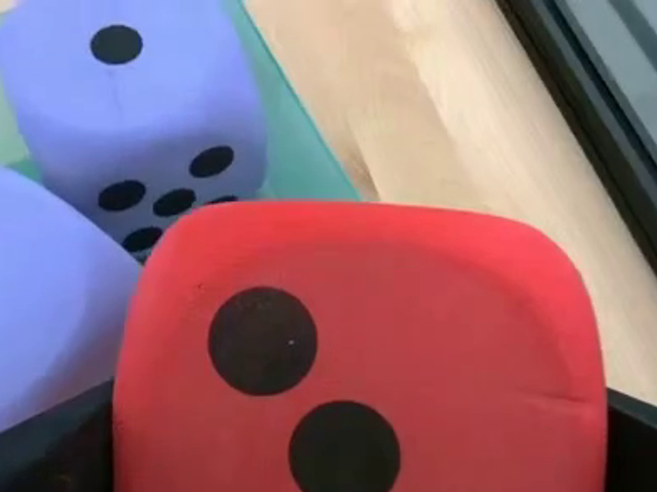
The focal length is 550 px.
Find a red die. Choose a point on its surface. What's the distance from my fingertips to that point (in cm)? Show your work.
Where the fingertips would meet: pixel (341, 399), depth ~ 10.9 cm
Red die: pixel (355, 403), depth ~ 8.2 cm
Forward = object depth - fingertip depth = 8.2 - 10.9 = -2.7 cm
Right of the fingertips ~ -0.1 cm
Down from the fingertips ~ -0.4 cm
Total distance = sqrt(forward**2 + right**2 + down**2) = sqrt((-2.7)**2 + (-0.1)**2 + (-0.4)**2) = 2.7 cm
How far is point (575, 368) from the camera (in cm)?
8.1
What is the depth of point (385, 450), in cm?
8.1
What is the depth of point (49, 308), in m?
0.145
